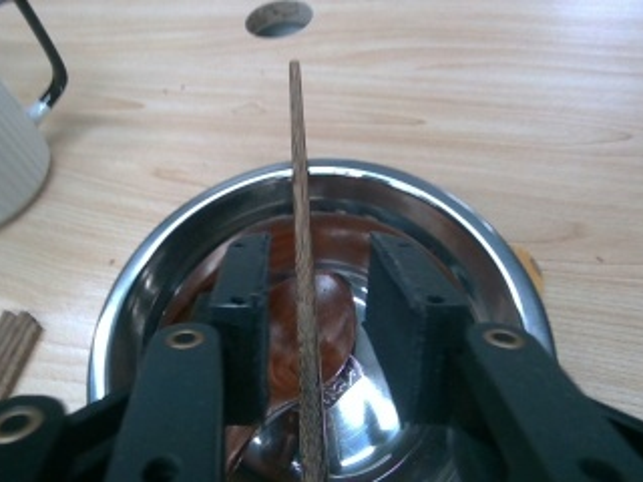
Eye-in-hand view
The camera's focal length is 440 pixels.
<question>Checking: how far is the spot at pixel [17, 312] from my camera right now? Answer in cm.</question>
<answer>It's 19.8 centimetres away.</answer>
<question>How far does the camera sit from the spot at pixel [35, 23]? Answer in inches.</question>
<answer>Approximately 8.9 inches.</answer>
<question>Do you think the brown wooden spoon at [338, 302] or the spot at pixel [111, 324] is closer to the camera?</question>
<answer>That would be the spot at pixel [111, 324].</answer>
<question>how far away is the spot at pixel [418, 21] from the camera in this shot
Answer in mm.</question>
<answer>Roughly 297 millimetres.</answer>
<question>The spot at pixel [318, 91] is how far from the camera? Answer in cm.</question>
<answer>Around 26.8 centimetres.</answer>
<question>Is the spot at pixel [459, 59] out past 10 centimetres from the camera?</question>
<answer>yep</answer>
